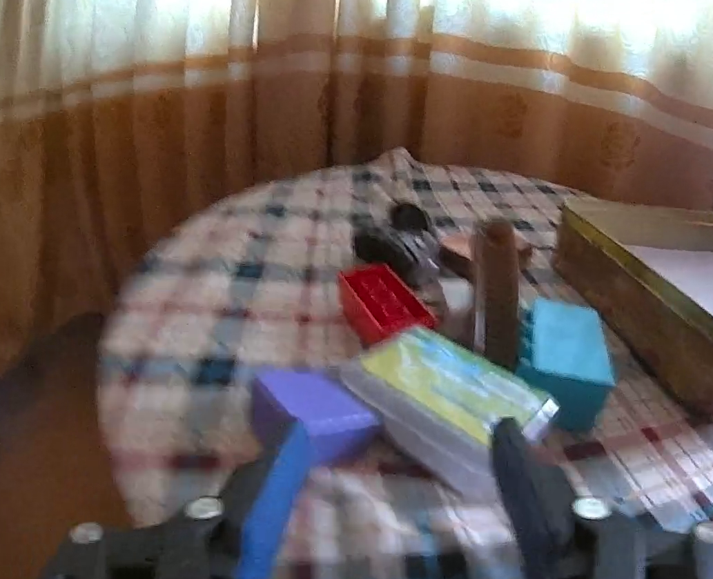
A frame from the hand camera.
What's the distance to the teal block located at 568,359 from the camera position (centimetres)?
16.5 cm.

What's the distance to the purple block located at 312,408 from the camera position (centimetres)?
14.4 cm.

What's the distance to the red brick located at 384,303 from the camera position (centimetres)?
22.4 cm.

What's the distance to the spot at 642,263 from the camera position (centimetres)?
20.5 cm.

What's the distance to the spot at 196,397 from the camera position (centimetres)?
17.1 cm.

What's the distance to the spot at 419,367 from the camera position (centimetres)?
16.6 cm.

